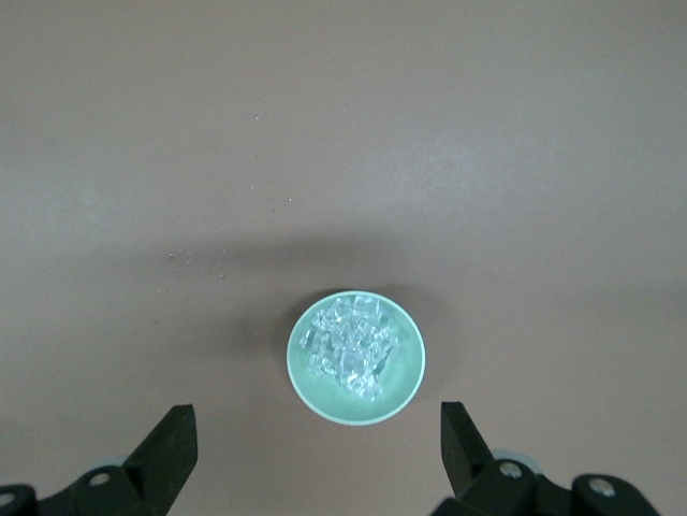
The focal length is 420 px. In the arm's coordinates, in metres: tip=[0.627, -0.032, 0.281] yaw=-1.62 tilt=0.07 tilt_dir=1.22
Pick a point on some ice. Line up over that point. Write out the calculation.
Ice: pixel (351, 350)
Where the gripper would land: (349, 295)
Offset right in the picture ≈ 0.002 m
Offset up in the picture ≈ -0.060 m
Picture right, in the arm's axes = (cos(yaw), sin(yaw)) = (cos(-1.62), sin(-1.62)) = (-0.049, -0.999)
Picture up, in the arm's axes = (-sin(yaw), cos(yaw)) = (0.999, -0.049)
Move = offset right · picture right + offset up · picture up = 0.002 · (-0.049, -0.999) + (-0.060) · (0.999, -0.049) = (-0.060, 0.001) m
Goal = tip + move = (0.627, -0.032) + (-0.060, 0.001) = (0.567, -0.031) m
Length of the move = √((-0.060)² + 0.001²) = 0.060 m
Lined up already (within 0.02 m)? 0.060 ≥ 0.02, so no
